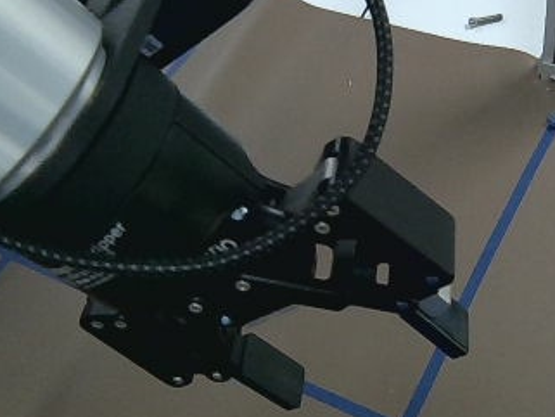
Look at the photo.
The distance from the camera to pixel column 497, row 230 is 66.2 centimeters.
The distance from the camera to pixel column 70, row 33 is 25.5 centimeters.
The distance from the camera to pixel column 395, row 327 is 62.7 centimeters.
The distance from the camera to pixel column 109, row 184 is 26.2 centimeters.
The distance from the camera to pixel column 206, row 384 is 63.1 centimeters.
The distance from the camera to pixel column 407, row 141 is 74.7 centimeters.
